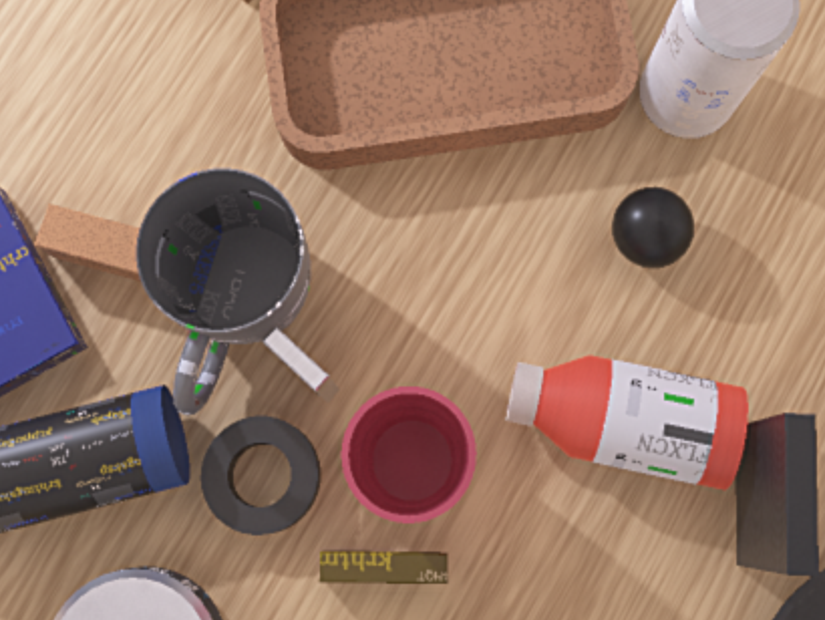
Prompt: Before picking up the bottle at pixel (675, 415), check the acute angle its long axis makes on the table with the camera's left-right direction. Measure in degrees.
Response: 12 degrees.

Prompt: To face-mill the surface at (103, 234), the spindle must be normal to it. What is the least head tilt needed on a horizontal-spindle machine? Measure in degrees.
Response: 90 degrees.

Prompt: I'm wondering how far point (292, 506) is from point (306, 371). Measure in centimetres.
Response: 8.2 cm.

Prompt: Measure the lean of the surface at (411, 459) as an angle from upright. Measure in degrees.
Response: 90 degrees.

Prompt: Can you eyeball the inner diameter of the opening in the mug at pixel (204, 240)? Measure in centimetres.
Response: 7.5 cm.

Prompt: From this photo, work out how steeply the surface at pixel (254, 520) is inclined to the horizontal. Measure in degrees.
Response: 0 degrees.

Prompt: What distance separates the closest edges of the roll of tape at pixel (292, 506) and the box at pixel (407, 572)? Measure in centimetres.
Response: 2.0 cm.

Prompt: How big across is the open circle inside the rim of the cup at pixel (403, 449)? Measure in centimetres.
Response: 5.5 cm.

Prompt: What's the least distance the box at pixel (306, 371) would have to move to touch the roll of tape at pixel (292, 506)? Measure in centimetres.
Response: 2.0 cm.

